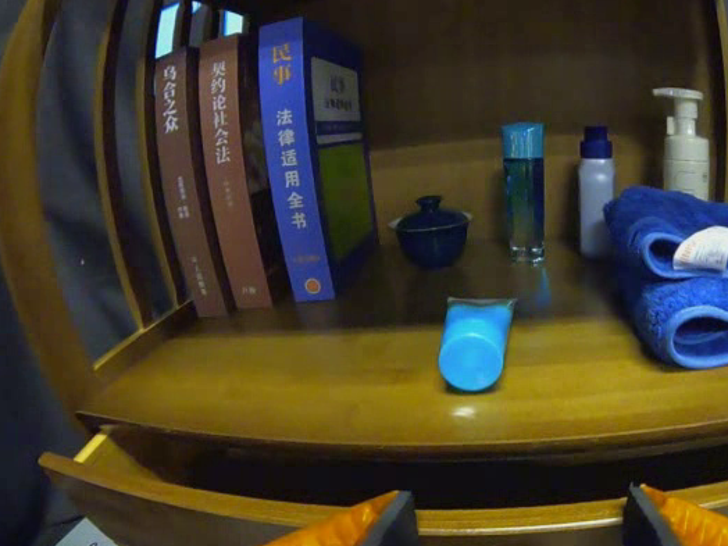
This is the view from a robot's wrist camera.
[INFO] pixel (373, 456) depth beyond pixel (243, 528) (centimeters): 3.4
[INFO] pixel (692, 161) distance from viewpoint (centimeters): 32.5
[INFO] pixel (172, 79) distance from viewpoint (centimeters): 31.9
